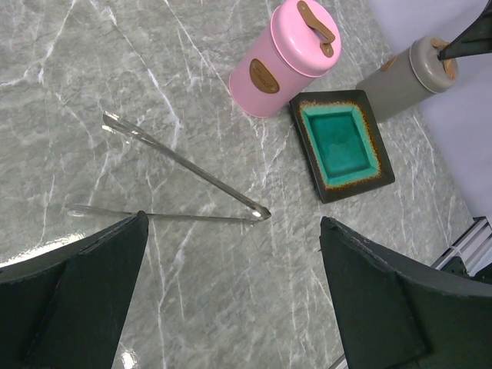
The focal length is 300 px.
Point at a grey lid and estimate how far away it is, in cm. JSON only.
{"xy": [427, 67], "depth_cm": 52.5}
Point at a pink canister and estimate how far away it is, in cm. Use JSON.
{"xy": [297, 48], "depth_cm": 38.0}
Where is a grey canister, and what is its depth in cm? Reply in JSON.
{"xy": [413, 76], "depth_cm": 54.8}
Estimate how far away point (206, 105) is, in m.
0.48
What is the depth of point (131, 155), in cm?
41.1
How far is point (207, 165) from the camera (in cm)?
46.0
